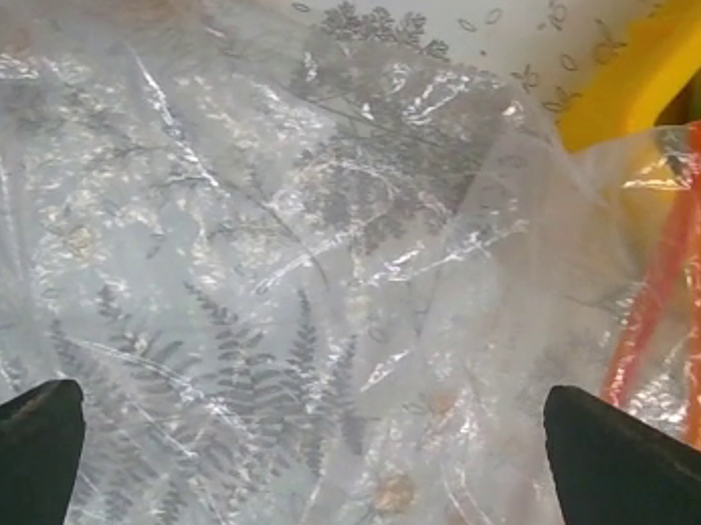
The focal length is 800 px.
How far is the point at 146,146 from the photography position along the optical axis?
0.881ft

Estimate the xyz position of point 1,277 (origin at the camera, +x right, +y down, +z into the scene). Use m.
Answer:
(-0.115, 0.005, 0.256)

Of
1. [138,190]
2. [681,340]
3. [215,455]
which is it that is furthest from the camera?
[215,455]

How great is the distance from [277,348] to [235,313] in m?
0.021

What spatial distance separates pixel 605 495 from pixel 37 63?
21.7 centimetres

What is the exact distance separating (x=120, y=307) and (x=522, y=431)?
0.179 metres

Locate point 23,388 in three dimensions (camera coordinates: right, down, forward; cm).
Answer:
(-11.1, 4.3, 26.2)

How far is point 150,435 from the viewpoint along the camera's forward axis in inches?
11.07

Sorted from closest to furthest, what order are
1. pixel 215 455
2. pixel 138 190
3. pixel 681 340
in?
pixel 681 340
pixel 138 190
pixel 215 455

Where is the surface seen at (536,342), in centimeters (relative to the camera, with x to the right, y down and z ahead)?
(7.9, 3.4, 33.9)

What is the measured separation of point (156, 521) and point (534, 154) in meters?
0.206

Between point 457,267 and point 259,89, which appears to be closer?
point 259,89

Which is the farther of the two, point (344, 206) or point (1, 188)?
point (344, 206)

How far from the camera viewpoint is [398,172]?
30.5cm

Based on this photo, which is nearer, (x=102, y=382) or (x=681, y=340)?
(x=681, y=340)

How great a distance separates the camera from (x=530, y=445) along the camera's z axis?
34.5cm

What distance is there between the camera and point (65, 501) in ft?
0.456

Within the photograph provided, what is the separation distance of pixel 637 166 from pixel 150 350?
6.72 inches

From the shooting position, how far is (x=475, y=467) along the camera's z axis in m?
0.336

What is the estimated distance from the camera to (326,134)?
0.958 ft

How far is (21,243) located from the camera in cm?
25.7

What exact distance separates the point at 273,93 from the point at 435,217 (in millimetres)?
79

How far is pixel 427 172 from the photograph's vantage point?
309mm
